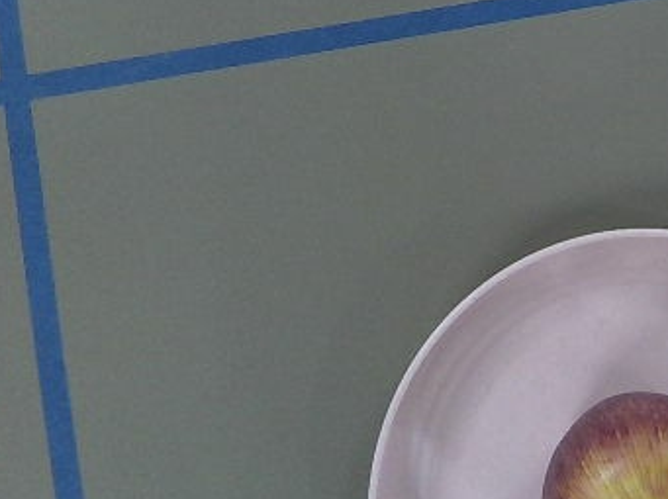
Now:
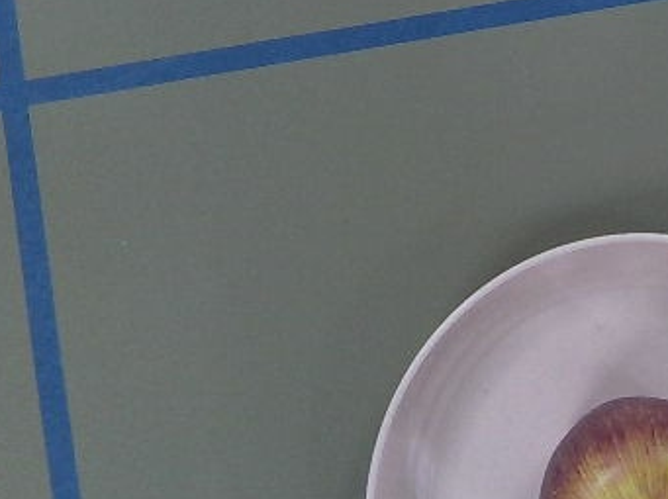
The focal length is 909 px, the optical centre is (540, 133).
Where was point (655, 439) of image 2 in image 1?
[658, 434]
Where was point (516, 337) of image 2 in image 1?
[518, 333]
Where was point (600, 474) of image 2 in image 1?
[603, 469]
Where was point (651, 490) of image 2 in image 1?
[654, 485]
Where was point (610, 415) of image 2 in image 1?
[613, 411]
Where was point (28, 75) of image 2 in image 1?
[30, 70]
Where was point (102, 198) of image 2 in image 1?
[104, 193]
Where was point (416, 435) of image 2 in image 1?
[418, 430]
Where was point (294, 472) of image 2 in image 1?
[296, 468]
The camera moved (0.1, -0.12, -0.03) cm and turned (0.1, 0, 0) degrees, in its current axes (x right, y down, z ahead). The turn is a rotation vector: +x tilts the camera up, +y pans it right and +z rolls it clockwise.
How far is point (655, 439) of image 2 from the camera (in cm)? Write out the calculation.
In image 1: (658, 434)
Lens distortion: small
With the camera's turn undone = (658, 434) rotated by (-0.1, 0, 0) degrees = (658, 436)
Parallax in x = 658 - 655 = 3 px, too small to triangulate
Estimated depth ≈ 28.9 cm
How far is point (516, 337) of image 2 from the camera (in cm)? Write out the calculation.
In image 1: (518, 333)
Lens distortion: small
With the camera's turn undone = (518, 333) rotated by (-0.1, 0, 0) degrees = (518, 335)
Parallax in x = 518 - 516 = 2 px, too small to triangulate
Estimated depth ≈ 34.9 cm
